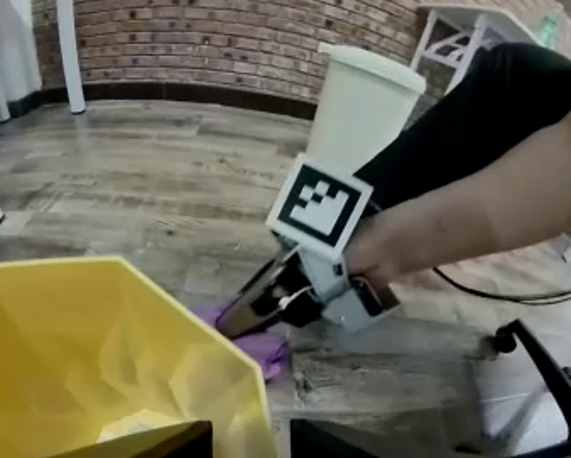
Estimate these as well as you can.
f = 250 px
**If you measured from the camera, how much farther would the spot at pixel <169, 212> be than the spot at pixel <367, 223>, in meters? Answer in JSON.**
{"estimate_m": 0.356}

**depth check: the spot at pixel <259, 234> vs the spot at pixel <396, 98>, which is farther
Answer in JSON.**
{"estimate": "spot at pixel <396, 98>"}

**Estimate the distance between the camera and the spot at pixel <414, 87>. Use meters. Answer in JSON.**
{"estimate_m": 0.684}

**What depth would a depth sensor at the camera report for the spot at pixel <335, 169>, in meters? Answer in JSON.**
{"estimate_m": 0.206}

**how far away is the spot at pixel <414, 87> from the spot at pixel <367, 223>
Use meters. Answer in JSON.**
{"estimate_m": 0.669}

